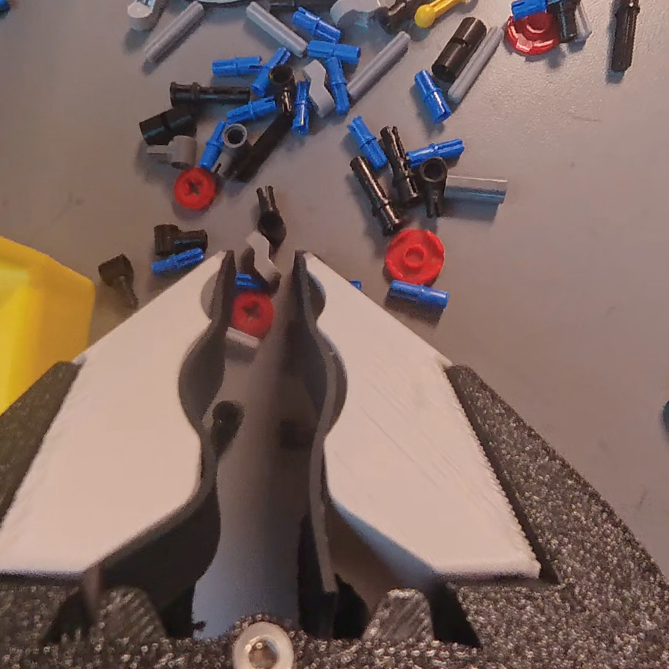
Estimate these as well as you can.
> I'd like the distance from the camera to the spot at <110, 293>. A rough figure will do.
16 cm
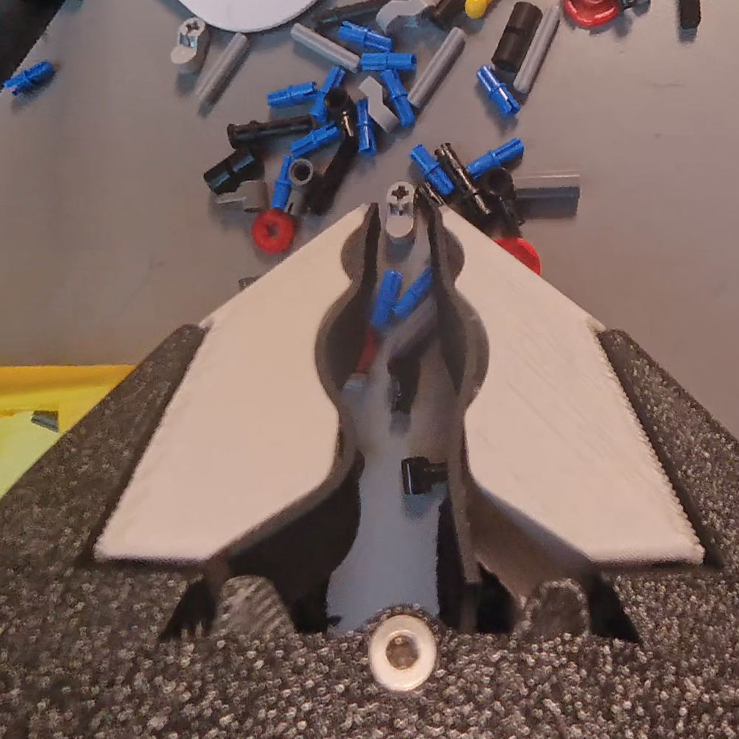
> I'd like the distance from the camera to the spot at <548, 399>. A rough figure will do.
8 cm
